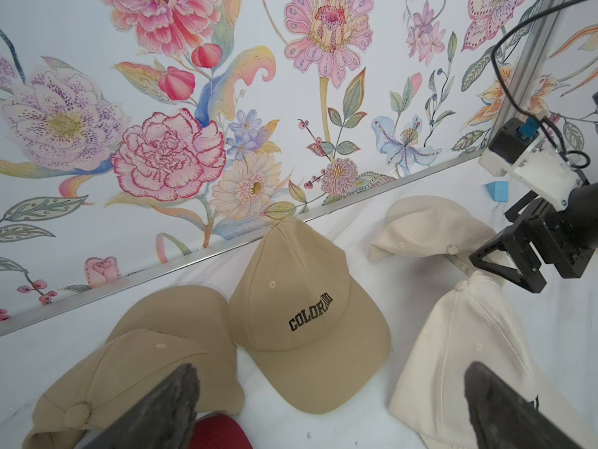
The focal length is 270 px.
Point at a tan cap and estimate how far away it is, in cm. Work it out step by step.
Pixel: (308, 323)
Endpoints: (253, 255), (364, 384)
Apparent size = sqrt((364 - 253)^2 + (384 - 255)^2) = 170 px
Actual size ≈ 19.9 cm
Depth = focal length * actual size / apparent size = 270 * 19.9 / 170 = 31.6 cm
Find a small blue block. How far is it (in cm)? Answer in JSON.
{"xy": [496, 187], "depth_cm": 56.9}
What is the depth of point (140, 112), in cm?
35.3
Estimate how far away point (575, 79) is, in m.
0.571
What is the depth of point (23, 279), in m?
0.400
